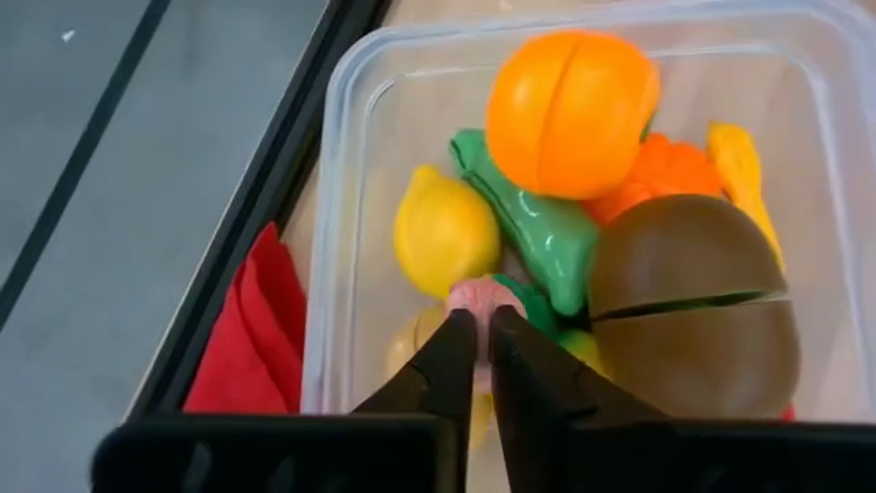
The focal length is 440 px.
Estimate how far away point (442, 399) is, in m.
0.062
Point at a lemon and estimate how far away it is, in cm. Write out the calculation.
Position in the image: (441, 232)
Endpoints: (396, 213), (499, 264)
Span in the image = √((499 − 396)² + (264 − 213)²) = 115 px
Real span ≈ 4.4 cm
Distance = focal length × real span ÷ span in the image = 440 × 4.4 ÷ 115 = 16.8 cm
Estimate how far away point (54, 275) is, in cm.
125.5
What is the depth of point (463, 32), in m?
0.159
